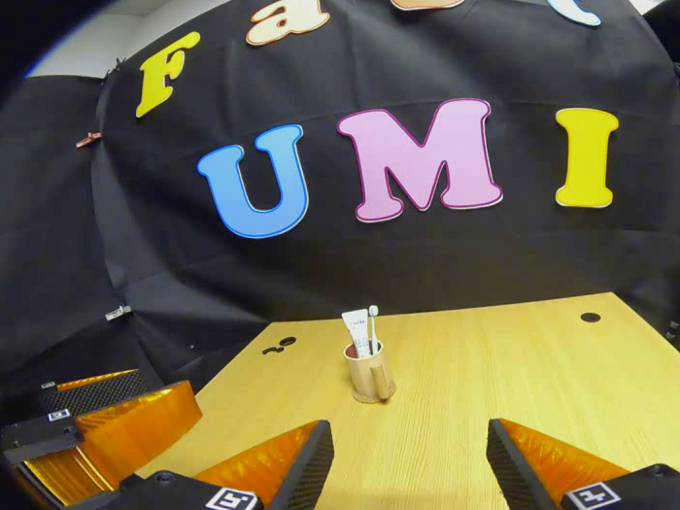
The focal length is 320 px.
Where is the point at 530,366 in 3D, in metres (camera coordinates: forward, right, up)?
(0.486, 0.364, -0.244)

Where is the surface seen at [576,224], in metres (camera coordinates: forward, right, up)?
(0.629, 0.592, 0.107)

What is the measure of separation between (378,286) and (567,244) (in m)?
0.540

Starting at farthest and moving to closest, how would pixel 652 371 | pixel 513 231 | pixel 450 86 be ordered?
pixel 513 231
pixel 450 86
pixel 652 371

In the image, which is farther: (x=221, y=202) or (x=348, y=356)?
(x=221, y=202)

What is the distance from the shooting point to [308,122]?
2.303 ft

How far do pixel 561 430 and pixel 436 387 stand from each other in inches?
10.28

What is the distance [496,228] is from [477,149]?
0.230m

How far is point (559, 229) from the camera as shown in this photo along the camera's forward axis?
2.133 ft

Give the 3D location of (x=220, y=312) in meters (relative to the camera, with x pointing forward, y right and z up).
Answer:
(1.001, -0.418, -0.207)

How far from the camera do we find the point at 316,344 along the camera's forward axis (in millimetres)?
843

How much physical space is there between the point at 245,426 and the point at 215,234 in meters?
0.607

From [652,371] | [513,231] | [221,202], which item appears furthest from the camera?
[221,202]

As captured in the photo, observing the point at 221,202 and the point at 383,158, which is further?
the point at 221,202

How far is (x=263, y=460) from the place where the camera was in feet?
0.326

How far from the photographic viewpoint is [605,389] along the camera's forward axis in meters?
0.340

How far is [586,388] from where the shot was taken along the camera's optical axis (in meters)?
0.366

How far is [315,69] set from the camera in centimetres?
64.6

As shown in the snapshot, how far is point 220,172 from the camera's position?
77.5 centimetres

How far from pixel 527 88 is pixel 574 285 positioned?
0.617m

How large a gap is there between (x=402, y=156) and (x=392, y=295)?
43.1 centimetres

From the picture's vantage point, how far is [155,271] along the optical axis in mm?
929

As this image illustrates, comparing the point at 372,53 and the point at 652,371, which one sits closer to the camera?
the point at 652,371
